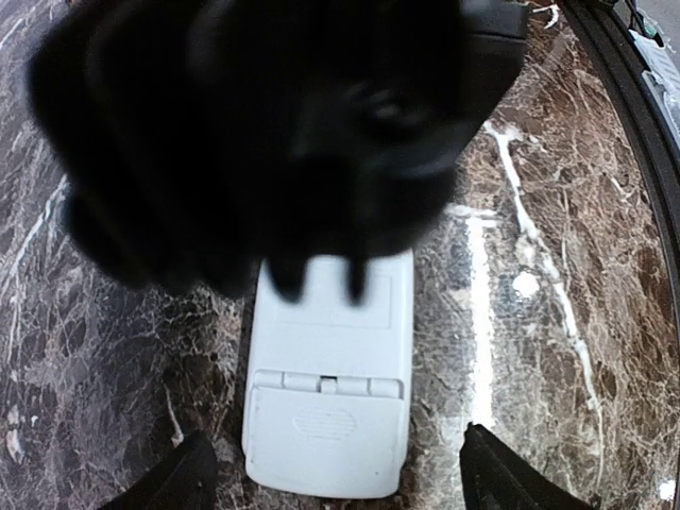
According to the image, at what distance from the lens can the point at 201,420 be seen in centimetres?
12.2

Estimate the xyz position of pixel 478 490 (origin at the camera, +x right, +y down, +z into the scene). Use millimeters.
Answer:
(40, 63, 78)

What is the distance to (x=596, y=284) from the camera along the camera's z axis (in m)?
0.138

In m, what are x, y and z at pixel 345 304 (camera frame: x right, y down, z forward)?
(0.005, 0.016, 0.119)

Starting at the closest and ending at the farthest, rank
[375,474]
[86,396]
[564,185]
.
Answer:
[375,474]
[86,396]
[564,185]

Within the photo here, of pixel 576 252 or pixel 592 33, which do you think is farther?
pixel 592 33

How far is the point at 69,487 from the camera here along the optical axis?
109mm

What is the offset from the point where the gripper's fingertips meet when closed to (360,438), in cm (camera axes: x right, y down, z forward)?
(0.7, 0.3, 1.2)

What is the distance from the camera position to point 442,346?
13.1cm

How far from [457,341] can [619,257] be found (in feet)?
0.331

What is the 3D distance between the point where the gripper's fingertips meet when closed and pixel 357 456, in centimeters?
1.4

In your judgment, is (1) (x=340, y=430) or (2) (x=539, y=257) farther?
(2) (x=539, y=257)

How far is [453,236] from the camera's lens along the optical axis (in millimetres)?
146

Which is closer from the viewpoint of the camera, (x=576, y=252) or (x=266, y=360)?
(x=266, y=360)

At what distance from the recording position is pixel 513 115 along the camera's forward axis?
0.170 metres

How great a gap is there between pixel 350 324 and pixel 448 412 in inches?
2.06

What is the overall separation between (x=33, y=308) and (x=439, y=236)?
7.66 inches

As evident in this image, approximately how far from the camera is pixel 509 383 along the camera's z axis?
0.125 meters

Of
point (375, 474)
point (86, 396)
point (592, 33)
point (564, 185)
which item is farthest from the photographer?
point (592, 33)

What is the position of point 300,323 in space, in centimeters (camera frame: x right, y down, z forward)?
(-1.0, 2.2, 11.8)

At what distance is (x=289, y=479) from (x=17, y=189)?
0.218 meters

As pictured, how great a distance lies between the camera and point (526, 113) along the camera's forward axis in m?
0.171

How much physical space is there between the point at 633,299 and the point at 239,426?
0.186 metres

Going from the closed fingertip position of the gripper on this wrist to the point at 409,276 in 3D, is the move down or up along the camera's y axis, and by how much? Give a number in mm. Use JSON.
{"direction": "up", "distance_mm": 47}

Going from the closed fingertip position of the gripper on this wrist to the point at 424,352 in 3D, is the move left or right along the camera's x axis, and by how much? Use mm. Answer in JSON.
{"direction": "right", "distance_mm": 32}

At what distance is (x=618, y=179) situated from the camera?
15.7 centimetres

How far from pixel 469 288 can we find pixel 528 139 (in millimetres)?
92
